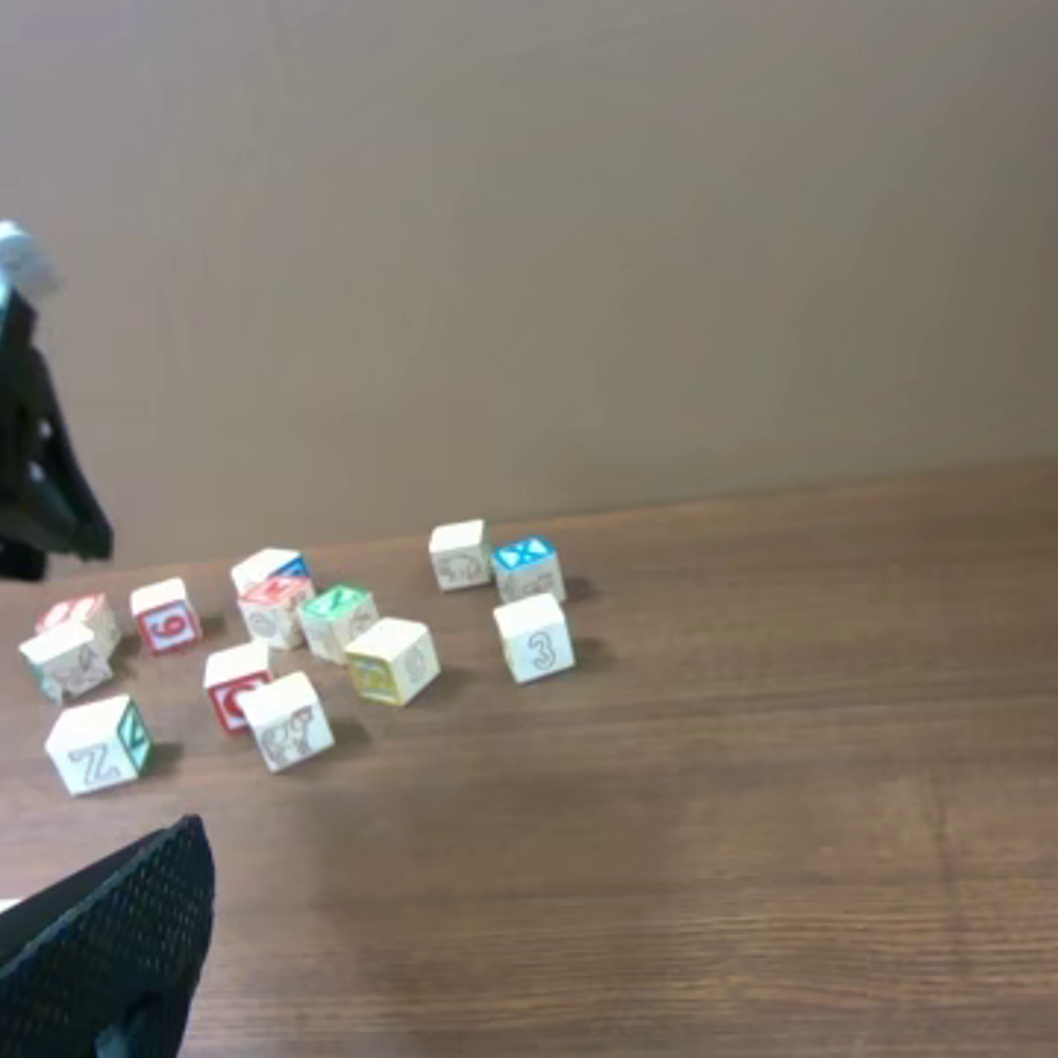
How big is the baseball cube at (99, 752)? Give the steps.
Physical size ~ 3.8 cm
Edges: (86, 706), (109, 785)
Apparent size = sqrt((109 - 86)**2 + (785 - 706)**2) = 82 px
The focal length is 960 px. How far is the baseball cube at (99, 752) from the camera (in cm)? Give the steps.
Depth = focal length * physical size / apparent size = 960 * 3.8 / 82 = 44.5 cm
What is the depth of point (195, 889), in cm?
9.2
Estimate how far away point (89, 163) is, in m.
0.562
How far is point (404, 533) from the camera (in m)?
0.664
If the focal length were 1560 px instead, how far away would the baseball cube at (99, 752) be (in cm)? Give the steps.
Depth = focal length * physical size / apparent size = 1560 * 3.8 / 82 = 72.3 cm
